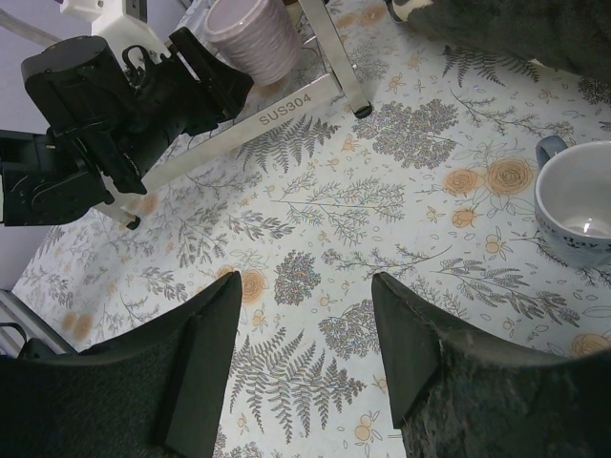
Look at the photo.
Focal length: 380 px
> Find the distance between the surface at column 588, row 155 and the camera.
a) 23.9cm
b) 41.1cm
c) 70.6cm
a)
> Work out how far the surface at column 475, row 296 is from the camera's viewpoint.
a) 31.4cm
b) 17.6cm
a)
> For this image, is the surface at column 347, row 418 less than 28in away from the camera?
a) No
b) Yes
b)
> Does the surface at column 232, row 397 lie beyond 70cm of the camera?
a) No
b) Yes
a)
